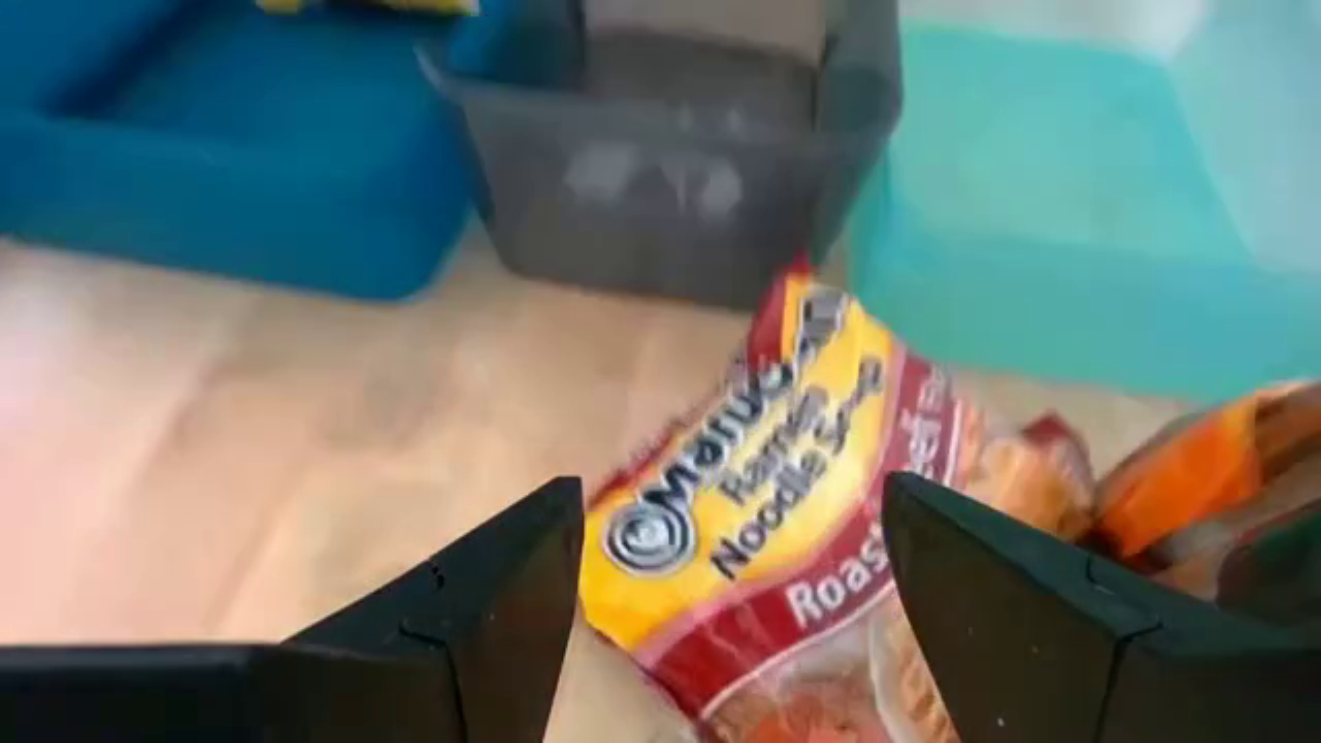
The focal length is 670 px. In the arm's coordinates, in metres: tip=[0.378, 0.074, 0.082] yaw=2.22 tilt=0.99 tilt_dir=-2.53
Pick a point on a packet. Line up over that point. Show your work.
Packet: at (768, 502)
Spot straight below the gripper: (697, 600)
Offset right in the image ≈ 0.017 m
Offset up in the image ≈ 0.021 m
Image right, in the arm's axes = (cos(yaw), sin(yaw)) = (cos(2.22), sin(2.22)) = (-0.605, 0.797)
Image up, in the arm's axes = (-sin(yaw), cos(yaw)) = (-0.797, -0.605)
Move = offset right · image right + offset up · image up = 0.017 · (-0.605, 0.797) + 0.021 · (-0.797, -0.605) = (-0.027, 0.001) m
Target = tip + move = (0.378, 0.074) + (-0.027, 0.001) = (0.351, 0.075) m
Distance to move = √((-0.027)² + 0.001²) = 0.027 m
Lined up already (within 0.02 m)? 0.027 ≥ 0.02, so no
